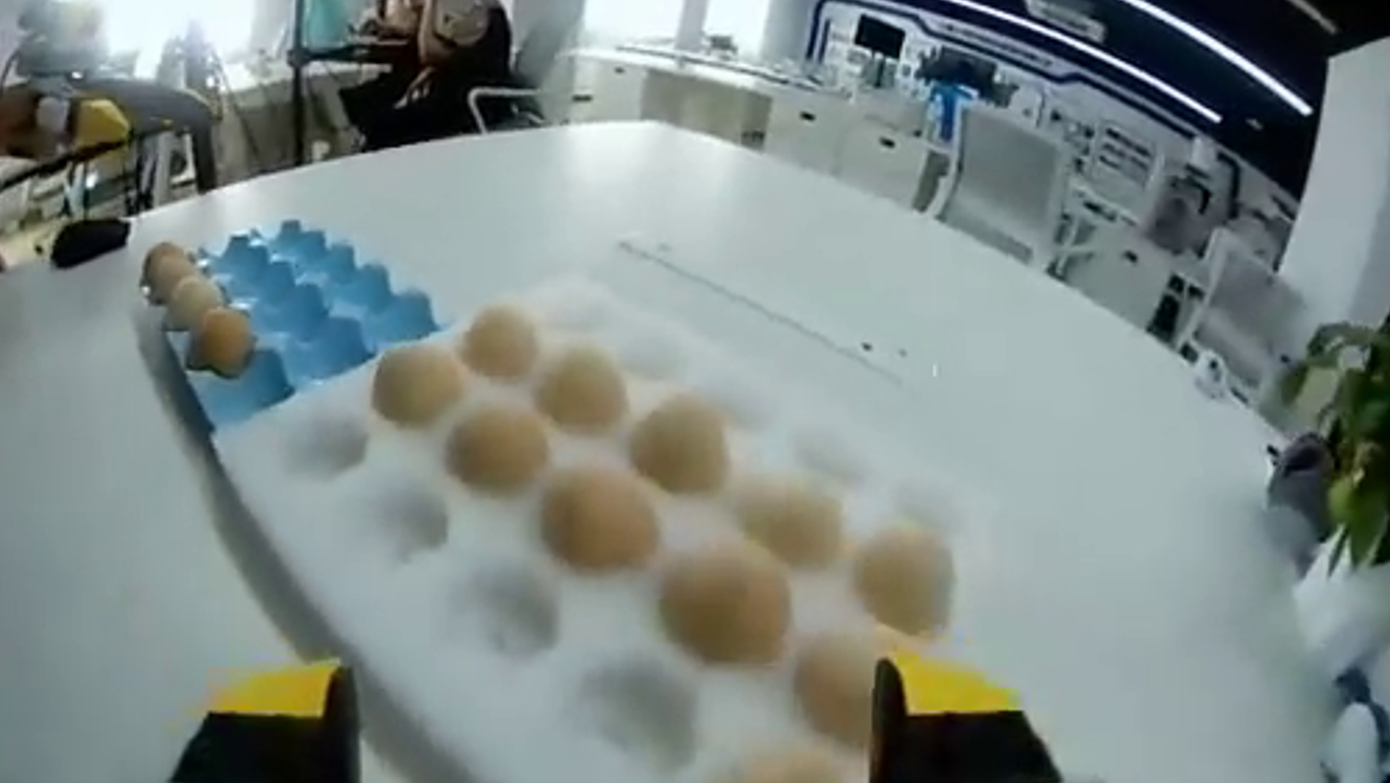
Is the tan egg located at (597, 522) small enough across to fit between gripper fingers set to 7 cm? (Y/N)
Y
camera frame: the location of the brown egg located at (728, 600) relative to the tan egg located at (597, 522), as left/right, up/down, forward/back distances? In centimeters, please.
4.1 to the right, then 2.0 down, then 2.4 back
